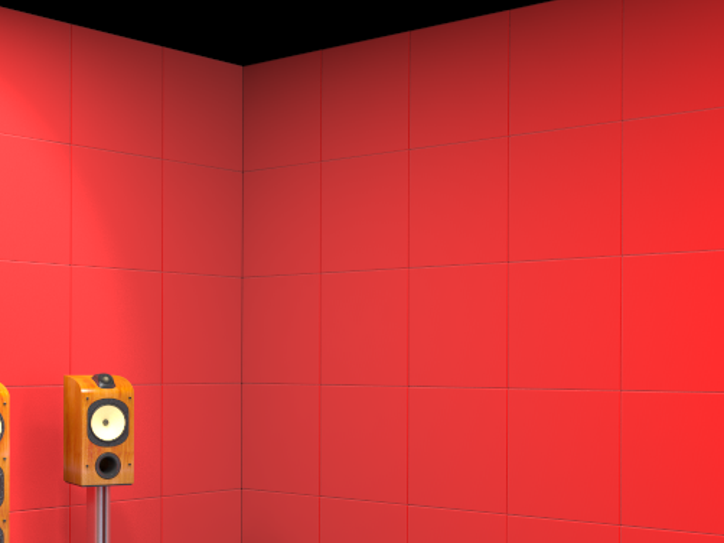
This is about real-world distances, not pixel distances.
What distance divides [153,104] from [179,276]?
76 centimetres

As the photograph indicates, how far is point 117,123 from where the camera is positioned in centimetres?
553

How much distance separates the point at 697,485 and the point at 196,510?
233 centimetres

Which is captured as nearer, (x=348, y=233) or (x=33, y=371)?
(x=33, y=371)

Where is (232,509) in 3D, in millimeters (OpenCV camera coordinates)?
(-607, 1116, 5944)

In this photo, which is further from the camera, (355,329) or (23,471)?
(355,329)

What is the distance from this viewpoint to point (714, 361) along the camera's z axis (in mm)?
4517

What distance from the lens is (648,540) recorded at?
182 inches

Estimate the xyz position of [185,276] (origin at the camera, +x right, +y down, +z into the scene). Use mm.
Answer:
(-800, 24, 5789)

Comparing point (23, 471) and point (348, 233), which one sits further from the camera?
point (348, 233)

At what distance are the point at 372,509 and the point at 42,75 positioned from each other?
7.45 ft

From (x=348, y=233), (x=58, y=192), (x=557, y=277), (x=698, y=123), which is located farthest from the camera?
(x=348, y=233)

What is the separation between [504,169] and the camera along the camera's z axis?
514 cm

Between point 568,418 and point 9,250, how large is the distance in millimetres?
2294

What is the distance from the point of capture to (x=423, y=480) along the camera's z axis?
17.4ft

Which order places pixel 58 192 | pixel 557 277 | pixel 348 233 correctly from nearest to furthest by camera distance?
pixel 557 277 < pixel 58 192 < pixel 348 233

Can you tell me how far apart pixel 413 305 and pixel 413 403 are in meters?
0.41

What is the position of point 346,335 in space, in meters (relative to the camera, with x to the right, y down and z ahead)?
(-0.07, 0.28, 5.63)

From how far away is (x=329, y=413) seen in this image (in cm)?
566

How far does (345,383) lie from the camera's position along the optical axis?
561 centimetres

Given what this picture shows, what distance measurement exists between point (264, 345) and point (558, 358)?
158 centimetres

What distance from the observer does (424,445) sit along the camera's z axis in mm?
5311

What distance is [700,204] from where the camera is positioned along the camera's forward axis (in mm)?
4594
